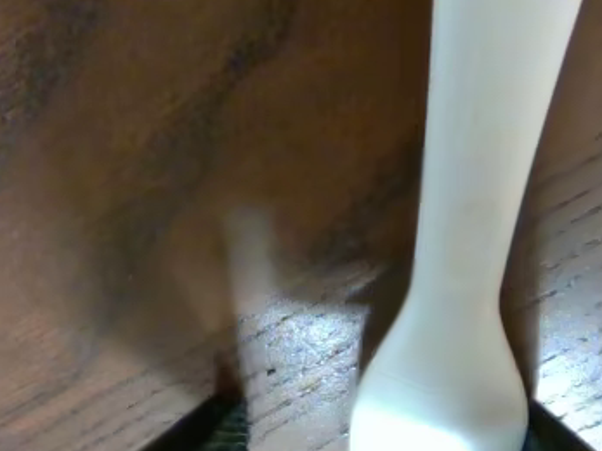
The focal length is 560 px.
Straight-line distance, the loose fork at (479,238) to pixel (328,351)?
about 32 millimetres
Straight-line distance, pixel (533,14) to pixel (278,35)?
about 30 millimetres
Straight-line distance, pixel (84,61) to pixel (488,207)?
about 54 millimetres
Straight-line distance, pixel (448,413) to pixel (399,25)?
about 55 millimetres
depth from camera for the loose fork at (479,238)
about 73 millimetres
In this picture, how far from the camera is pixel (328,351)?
about 90 millimetres
